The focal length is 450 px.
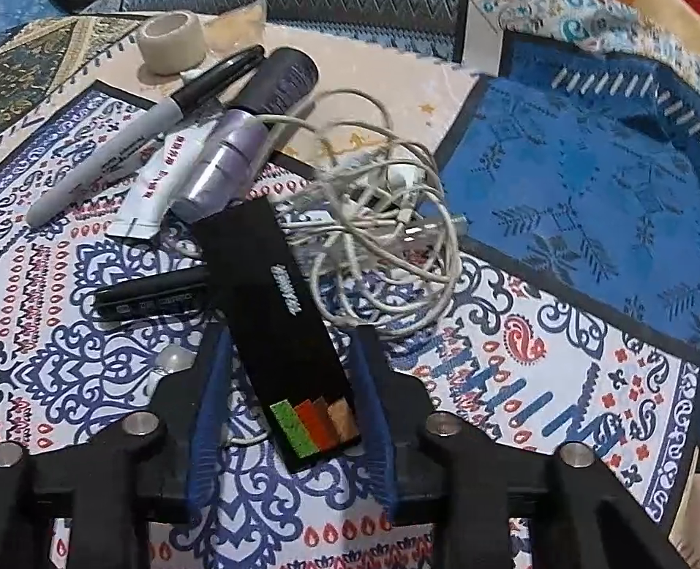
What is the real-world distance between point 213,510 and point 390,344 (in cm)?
7.1

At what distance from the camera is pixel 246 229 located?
120 mm

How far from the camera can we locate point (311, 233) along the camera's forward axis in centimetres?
14.9

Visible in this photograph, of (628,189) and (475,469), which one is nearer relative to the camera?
(475,469)

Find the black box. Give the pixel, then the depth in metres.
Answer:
(280, 322), 0.119 metres

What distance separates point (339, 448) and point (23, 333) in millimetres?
119

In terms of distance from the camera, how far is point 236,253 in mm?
119

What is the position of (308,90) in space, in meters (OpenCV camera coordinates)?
(-0.016, -0.082, 0.178)

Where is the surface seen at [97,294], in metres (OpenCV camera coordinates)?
(-0.085, 0.005, 0.136)

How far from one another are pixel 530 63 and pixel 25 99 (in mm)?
323

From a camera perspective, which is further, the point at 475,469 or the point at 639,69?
the point at 639,69

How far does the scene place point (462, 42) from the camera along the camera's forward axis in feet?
0.850

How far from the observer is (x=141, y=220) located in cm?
15.4

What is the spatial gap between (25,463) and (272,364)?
0.068 meters

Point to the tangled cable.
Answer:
(371,220)

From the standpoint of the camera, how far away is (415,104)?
0.193 meters

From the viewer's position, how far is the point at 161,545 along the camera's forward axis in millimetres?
104

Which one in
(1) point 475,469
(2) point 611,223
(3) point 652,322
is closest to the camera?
(1) point 475,469

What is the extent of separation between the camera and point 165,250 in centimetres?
15.3
